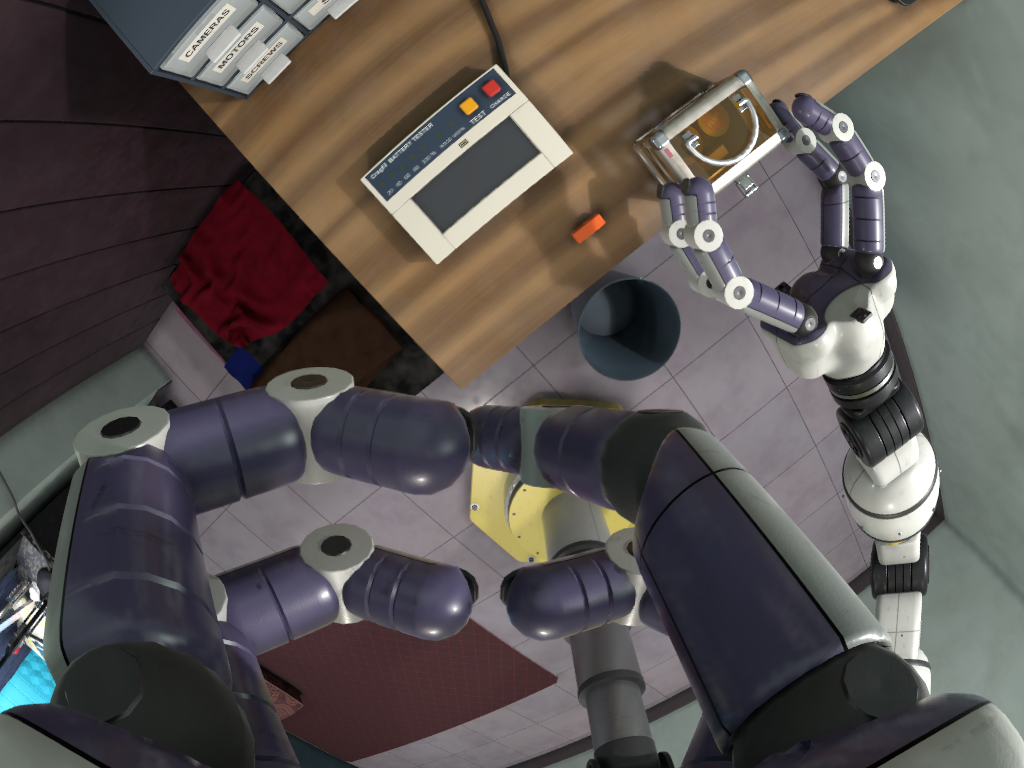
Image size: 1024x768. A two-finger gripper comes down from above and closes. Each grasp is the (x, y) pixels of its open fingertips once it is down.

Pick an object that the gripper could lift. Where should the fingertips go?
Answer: [[576, 213], [597, 240]]

